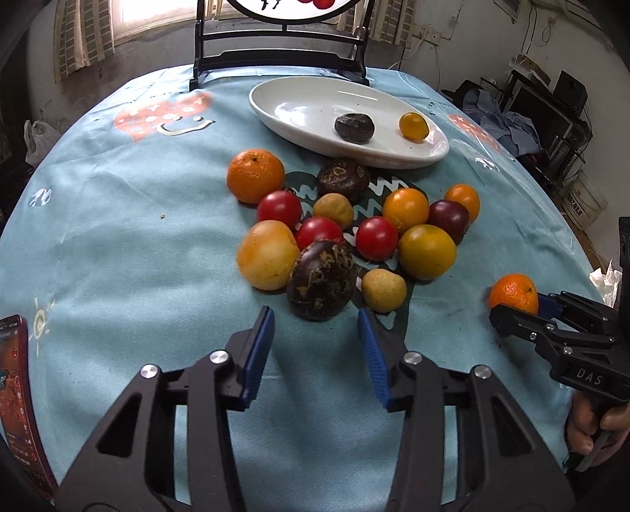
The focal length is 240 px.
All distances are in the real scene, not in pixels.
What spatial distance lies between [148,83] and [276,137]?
0.458 m

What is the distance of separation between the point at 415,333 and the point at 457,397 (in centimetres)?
7.6

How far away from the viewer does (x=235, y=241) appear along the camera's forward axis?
15.8cm

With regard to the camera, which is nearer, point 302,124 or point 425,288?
point 425,288

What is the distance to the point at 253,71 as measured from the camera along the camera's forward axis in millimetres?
412

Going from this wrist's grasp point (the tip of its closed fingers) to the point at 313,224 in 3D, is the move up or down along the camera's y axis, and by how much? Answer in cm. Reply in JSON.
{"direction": "up", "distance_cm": 5.0}

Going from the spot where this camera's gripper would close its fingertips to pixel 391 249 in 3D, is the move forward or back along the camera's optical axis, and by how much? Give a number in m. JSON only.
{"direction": "forward", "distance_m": 0.026}

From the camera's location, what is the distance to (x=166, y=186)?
176mm

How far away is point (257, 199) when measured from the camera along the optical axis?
172mm

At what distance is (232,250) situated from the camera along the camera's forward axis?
6.06 inches

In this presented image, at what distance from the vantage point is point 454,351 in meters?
0.130

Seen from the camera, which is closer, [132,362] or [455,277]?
[132,362]

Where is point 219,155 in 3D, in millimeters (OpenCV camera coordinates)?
(-92, -91, 208)

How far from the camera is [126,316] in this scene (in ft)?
0.365

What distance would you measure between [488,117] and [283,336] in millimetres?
1281

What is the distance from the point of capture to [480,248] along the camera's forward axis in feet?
0.620

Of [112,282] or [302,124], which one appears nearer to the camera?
[112,282]

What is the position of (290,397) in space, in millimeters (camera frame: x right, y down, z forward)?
(-12, 75, 106)

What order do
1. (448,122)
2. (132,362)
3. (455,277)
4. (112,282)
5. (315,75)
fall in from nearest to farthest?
(132,362) < (112,282) < (455,277) < (448,122) < (315,75)

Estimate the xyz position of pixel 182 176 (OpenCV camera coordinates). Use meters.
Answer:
(-0.117, -0.065, 0.185)

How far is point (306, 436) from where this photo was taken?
0.094m

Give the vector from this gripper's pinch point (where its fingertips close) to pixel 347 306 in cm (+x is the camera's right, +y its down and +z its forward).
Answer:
(2.0, -0.1, 1.1)

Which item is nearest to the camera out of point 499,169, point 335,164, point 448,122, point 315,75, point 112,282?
point 112,282

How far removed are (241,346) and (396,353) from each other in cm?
5.9

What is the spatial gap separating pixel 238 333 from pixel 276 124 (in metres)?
0.181

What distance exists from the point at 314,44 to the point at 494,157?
95.8cm

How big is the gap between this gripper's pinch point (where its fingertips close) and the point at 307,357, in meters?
0.025
